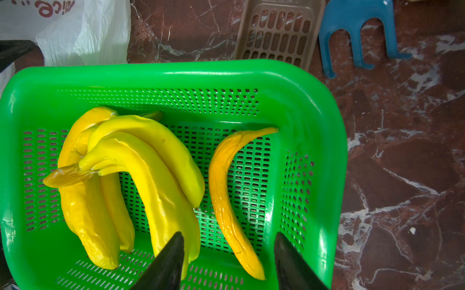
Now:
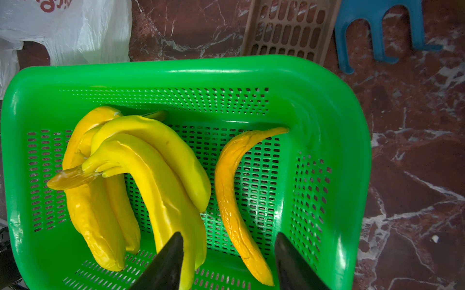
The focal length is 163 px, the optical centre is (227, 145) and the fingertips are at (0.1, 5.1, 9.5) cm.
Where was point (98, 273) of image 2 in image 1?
[91, 272]
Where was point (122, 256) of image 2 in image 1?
[116, 254]
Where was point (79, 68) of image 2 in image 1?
[77, 69]
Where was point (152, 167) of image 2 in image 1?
[148, 163]
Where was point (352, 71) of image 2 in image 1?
[334, 75]
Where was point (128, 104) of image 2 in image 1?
[125, 104]
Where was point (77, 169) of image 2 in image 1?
[73, 166]
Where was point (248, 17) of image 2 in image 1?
[240, 25]
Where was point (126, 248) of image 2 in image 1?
[120, 247]
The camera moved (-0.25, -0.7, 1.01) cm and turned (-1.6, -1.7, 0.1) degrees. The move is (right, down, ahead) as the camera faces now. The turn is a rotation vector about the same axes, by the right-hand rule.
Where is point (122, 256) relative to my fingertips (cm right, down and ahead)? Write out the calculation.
Same point in image 1: (116, 254)
Lens distortion: small
Without the rotation = (116, 254) rotated by (1.6, 1.7, -0.1) degrees = (125, 246)
Disparity in y = 246 - 256 = -10 px
Pixels from centre = 246 - 145 = 101 px
Depth = (focal length * move down - pixels from centre * move ahead) / disparity = (163 * (-0.7) - 101 * 1.01) / (-10) = (-114.1 - 102.01) / (-10) = -216.11 / (-10) = 21.6 cm
Right of the camera ~ -13.8 cm
Down from the camera ~ 13.7 cm
From the fingertips = (right, down, depth) - fingertips = (-13.8, 13.7, 21.6) - (0.1, 5.1, 9.5) = (-13.9, 8.6, 12.1) cm
Between the fingers? no
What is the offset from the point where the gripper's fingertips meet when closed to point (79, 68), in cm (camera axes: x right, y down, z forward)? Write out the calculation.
Same point in image 1: (77, 69)
Lens distortion: small
Without the rotation = (77, 69) rotated by (1.6, 1.7, -0.1) degrees = (84, 66)
Disparity in x = 84 - 79 = 5 px, too small to triangulate
Estimated depth ~ 15.4 cm
Right of the camera ~ -14.0 cm
Down from the camera ~ -6.8 cm
From the fingertips = (right, down, depth) - fingertips = (-14.0, -6.8, 15.4) - (0.1, 5.1, 9.5) = (-14.1, -11.9, 5.9) cm
Between the fingers? no
